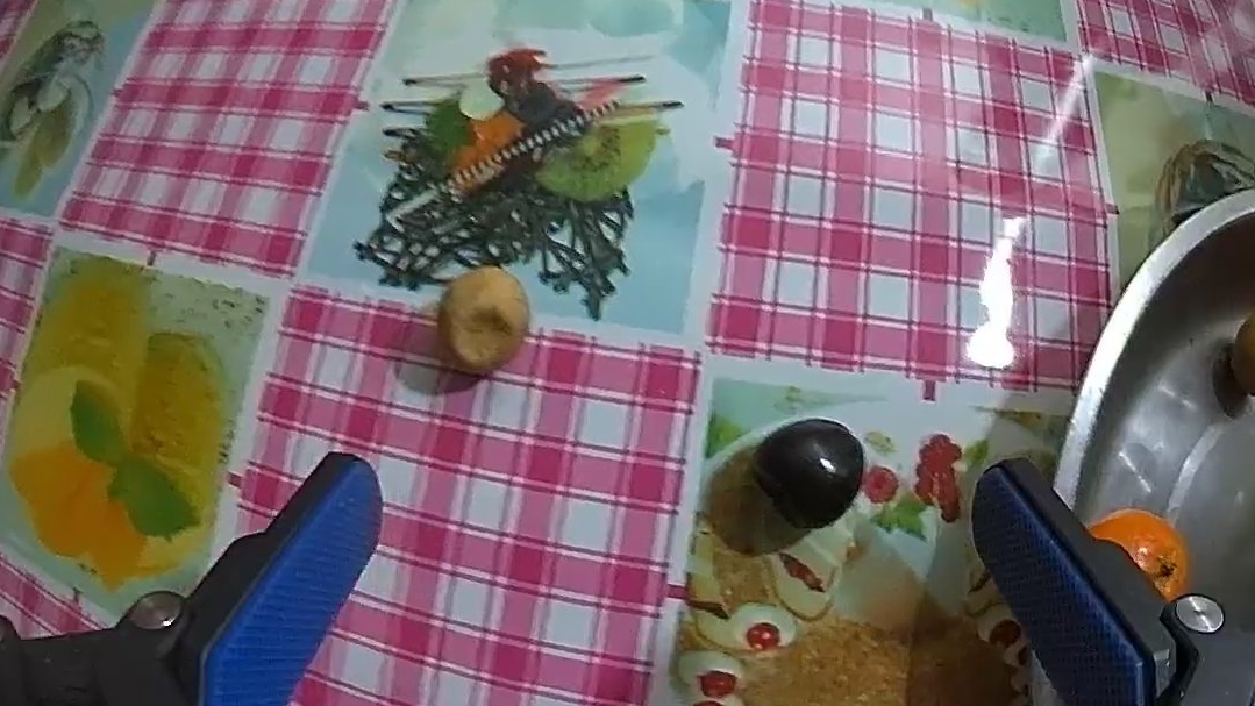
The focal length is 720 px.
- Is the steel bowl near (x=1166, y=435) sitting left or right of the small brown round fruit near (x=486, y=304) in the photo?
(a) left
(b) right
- (b) right
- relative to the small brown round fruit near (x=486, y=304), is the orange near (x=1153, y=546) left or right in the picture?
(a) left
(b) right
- (b) right
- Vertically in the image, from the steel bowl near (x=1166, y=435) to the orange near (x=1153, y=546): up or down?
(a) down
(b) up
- (a) down
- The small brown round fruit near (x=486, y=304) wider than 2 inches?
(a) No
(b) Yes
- (a) No
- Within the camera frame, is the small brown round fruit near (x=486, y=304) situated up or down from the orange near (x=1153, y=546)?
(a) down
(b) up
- (b) up
